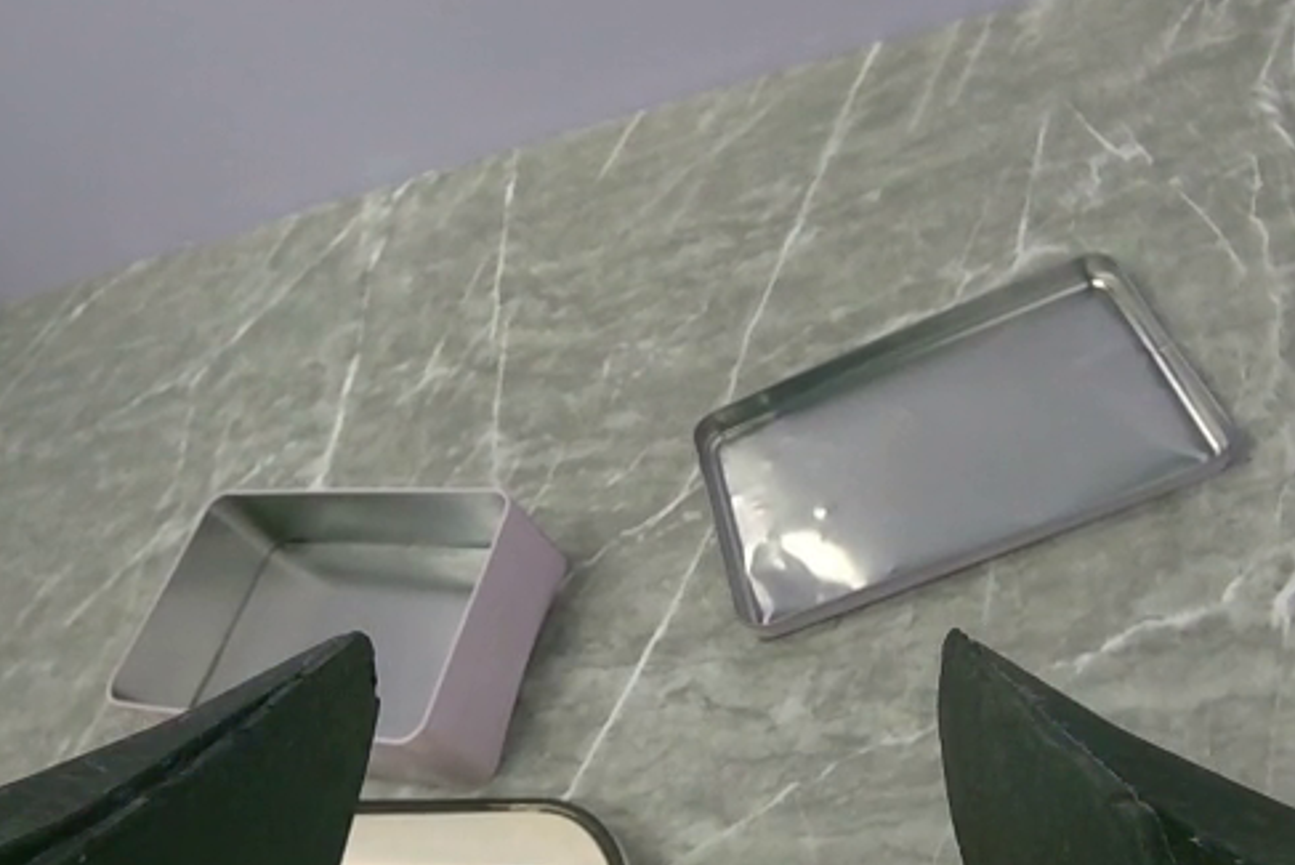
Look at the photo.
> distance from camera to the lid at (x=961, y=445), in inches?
Estimated at 16.6 inches.
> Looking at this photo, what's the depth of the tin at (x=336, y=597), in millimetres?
The tin at (x=336, y=597) sits about 520 millimetres away.
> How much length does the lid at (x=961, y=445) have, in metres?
It's about 0.198 metres long.
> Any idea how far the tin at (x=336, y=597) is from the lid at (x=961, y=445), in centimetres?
~30.9 centimetres
